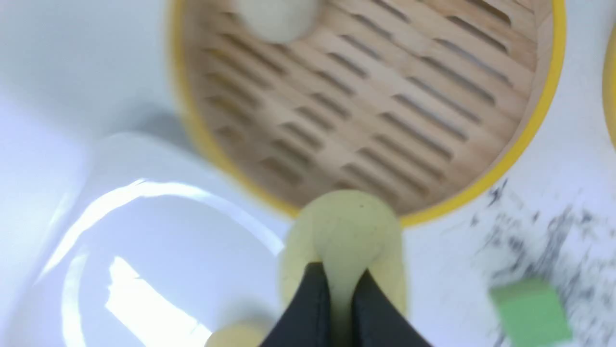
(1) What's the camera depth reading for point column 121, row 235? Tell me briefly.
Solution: Looks like 34.1 cm.
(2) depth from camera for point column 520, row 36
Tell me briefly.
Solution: Approximately 24.5 cm.
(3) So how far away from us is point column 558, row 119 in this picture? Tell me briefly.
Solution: 27.8 cm or so.
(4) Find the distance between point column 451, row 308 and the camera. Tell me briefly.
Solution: Estimated at 29.7 cm.
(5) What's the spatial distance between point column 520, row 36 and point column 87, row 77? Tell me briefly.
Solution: Roughly 31.2 cm in a straight line.
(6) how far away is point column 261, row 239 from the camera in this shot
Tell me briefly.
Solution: Around 31.5 cm.
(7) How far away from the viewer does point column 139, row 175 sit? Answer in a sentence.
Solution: The camera is 33.7 cm from point column 139, row 175.
